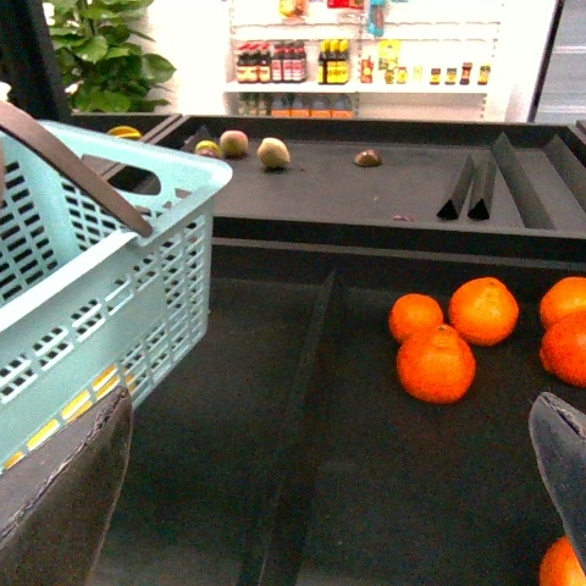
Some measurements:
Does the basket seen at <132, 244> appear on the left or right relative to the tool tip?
left
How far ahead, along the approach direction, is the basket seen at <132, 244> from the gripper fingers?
8.7 in
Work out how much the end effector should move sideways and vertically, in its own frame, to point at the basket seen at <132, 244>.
left: 4.5 in and down: 2.4 in
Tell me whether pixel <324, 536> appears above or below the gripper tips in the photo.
below
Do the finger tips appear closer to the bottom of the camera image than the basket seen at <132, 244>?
yes
